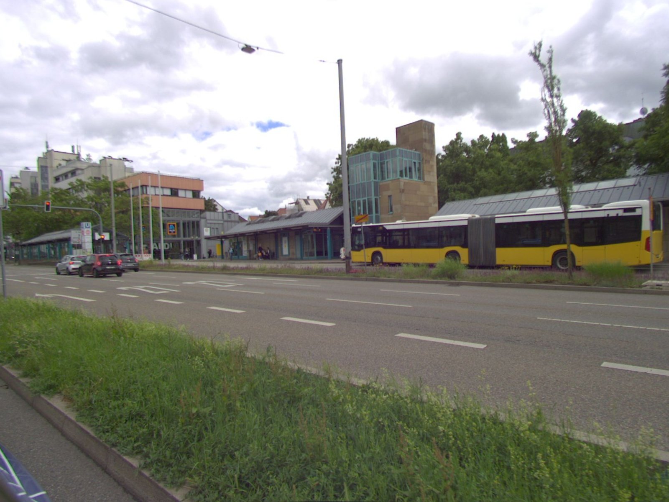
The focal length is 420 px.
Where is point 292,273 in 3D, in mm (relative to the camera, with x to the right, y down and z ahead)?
(-2321, 1202, 22764)

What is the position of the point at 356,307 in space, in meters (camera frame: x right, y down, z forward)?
(0.49, 1.26, 9.61)

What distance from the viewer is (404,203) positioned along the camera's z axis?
33713mm

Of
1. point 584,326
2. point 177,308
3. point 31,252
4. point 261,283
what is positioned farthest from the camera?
point 31,252

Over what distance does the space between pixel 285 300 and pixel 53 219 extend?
8017cm

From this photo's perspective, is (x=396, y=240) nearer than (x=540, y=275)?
No

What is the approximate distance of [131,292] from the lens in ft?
46.1

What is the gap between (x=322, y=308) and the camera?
9.66 m

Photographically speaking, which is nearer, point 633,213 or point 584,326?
point 584,326

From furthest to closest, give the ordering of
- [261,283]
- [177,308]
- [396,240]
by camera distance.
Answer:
[396,240] → [261,283] → [177,308]

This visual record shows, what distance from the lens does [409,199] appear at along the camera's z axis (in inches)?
1344

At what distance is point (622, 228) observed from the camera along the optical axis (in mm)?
18100

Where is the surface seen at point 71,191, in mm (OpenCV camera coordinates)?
(-50216, -11035, 79773)

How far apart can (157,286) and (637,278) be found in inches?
648

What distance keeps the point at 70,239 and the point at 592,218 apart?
5496 cm

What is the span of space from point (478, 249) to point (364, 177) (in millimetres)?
14379

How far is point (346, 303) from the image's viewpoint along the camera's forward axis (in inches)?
408

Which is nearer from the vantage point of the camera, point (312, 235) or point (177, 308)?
point (177, 308)

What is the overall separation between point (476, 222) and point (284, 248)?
2335cm

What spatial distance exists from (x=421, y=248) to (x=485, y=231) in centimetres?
422

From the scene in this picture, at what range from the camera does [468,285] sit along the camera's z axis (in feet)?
47.8

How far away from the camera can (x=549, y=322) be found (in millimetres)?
7423

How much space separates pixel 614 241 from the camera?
18.2 metres
